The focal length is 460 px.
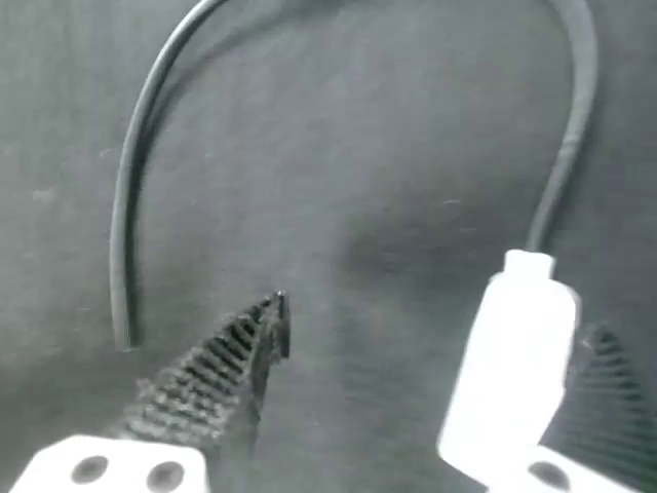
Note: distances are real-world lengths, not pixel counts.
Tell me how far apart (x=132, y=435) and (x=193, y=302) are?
0.220ft

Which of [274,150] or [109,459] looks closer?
[109,459]

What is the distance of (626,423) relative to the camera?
0.08 m

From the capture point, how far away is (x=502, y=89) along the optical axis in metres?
0.12

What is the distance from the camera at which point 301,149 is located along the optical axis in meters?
0.13

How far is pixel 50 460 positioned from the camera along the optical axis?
0.07m

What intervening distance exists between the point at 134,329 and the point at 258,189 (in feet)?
0.20

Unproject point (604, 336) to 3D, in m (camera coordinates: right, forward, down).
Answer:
(0.064, 0.106, 0.022)

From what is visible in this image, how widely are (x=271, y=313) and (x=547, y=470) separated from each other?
66 millimetres

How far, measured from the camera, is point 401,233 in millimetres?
131

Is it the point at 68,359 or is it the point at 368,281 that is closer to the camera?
the point at 368,281

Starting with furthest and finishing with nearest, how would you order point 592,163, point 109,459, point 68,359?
point 68,359
point 592,163
point 109,459

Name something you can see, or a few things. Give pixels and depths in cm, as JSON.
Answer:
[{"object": "plug", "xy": [513, 359], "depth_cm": 12.3}]

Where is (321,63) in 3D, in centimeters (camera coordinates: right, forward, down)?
(0.0, 12.6, -4.8)

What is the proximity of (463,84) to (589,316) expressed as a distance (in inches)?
2.76

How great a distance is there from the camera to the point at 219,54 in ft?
0.43

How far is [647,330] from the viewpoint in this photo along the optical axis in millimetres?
123

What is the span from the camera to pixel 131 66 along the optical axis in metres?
0.14
